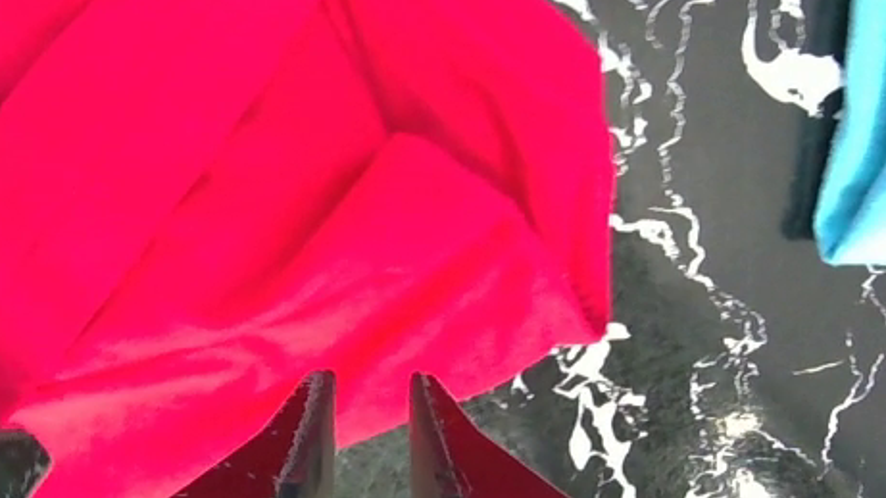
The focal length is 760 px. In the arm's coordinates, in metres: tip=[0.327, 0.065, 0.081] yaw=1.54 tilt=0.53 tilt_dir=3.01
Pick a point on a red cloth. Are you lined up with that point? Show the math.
Red cloth: pixel (154, 122)
Where the gripper would land: (360, 306)
Error right in the picture ≈ -0.049 m
Error up in the picture ≈ 0.046 m
Picture right, in the arm's axes = (cos(yaw), sin(yaw)) = (cos(1.54), sin(1.54)) = (0.031, 1.000)
Picture up, in the arm's axes = (-sin(yaw), cos(yaw)) = (-1.000, 0.031)
Move = error right · picture right + error up · picture up = -0.049 · (0.031, 1.000) + 0.046 · (-1.000, 0.031) = (-0.048, -0.048) m
Target = tip + move = (0.327, 0.065) + (-0.048, -0.048) = (0.279, 0.017) m
Length of the move = √((-0.048)² + (-0.048)²) = 0.068 m
Lined up (within 0.02 m)? 0.068 ≥ 0.02, so no
